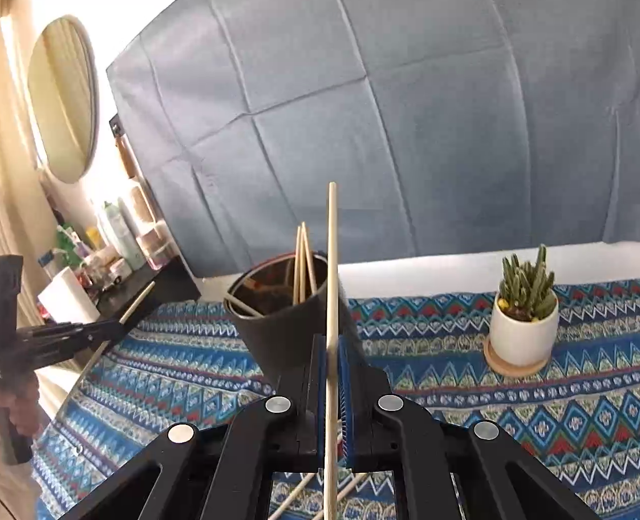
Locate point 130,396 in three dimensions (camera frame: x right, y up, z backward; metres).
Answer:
(-0.328, -0.233, -0.430)

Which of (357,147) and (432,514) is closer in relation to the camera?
(432,514)

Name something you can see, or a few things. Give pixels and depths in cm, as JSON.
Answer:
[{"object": "cup", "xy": [286, 329], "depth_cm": 23.6}, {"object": "small potted cactus", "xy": [524, 314], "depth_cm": 25.4}]

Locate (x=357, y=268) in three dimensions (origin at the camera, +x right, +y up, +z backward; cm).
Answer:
(6.8, -1.5, -57.1)

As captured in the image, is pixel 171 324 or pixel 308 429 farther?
pixel 171 324

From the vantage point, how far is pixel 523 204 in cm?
38.9

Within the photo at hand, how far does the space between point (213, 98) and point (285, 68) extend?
15.7 centimetres

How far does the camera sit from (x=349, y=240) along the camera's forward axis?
21.55 inches

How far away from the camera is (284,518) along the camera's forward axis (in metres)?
0.215

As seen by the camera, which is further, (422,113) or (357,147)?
(357,147)

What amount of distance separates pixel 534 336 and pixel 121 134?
891 mm

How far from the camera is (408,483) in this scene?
0.050 metres

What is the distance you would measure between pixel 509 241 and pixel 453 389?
27.0 centimetres

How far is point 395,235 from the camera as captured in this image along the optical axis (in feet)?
1.661

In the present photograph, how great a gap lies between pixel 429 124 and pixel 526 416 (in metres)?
0.379

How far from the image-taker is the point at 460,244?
1.532 feet

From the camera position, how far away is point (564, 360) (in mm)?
252

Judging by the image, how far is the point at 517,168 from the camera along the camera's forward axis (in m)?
0.364
